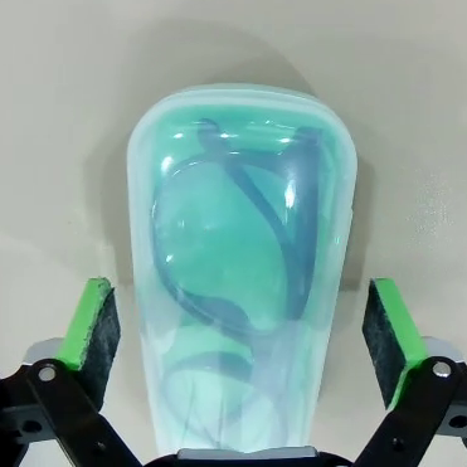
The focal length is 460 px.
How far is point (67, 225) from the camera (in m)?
0.151
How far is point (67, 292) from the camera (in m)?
0.161
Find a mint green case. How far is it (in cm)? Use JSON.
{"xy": [242, 170], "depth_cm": 12.5}
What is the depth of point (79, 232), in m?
0.152
